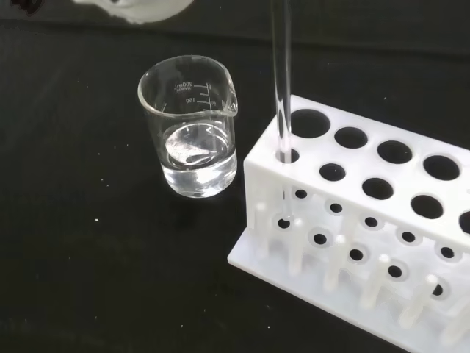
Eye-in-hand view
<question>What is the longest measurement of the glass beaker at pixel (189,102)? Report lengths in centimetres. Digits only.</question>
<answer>11.4</answer>
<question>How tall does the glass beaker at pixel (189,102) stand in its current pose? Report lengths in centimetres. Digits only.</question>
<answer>9.7</answer>
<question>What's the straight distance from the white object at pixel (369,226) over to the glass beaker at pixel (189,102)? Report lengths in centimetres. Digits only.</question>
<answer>17.5</answer>
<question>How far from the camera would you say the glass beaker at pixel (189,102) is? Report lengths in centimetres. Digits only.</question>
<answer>37.3</answer>
